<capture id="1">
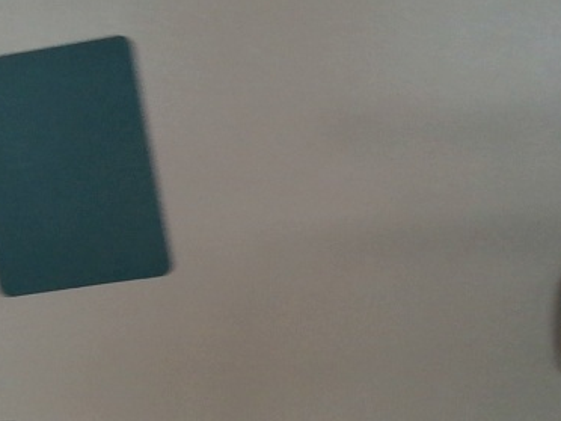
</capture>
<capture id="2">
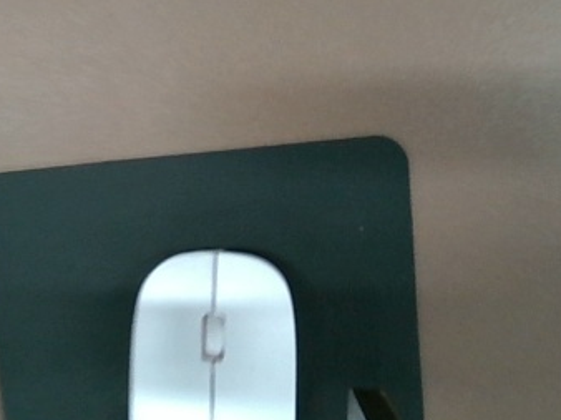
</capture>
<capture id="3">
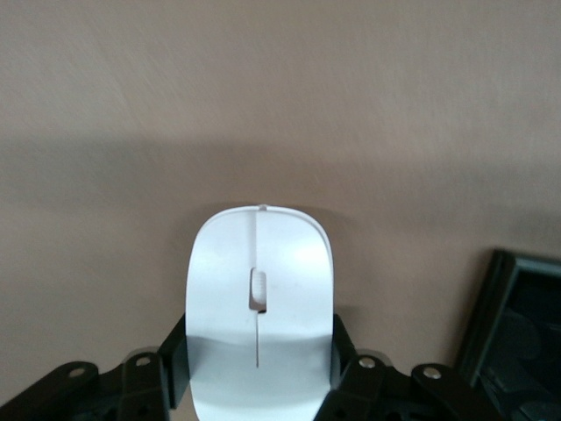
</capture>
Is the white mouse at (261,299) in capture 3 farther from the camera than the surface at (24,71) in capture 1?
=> No
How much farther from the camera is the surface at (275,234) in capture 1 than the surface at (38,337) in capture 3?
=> 35.1 cm
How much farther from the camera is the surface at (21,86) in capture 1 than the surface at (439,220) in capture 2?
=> 22.9 cm
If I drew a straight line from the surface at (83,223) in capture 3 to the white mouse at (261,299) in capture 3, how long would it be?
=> 9.2 cm
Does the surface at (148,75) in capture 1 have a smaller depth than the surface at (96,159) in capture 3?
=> No
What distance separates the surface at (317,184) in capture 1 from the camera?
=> 51.2 cm
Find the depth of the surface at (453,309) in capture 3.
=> 15.3 cm
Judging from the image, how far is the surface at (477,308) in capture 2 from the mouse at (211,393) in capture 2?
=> 10.3 cm
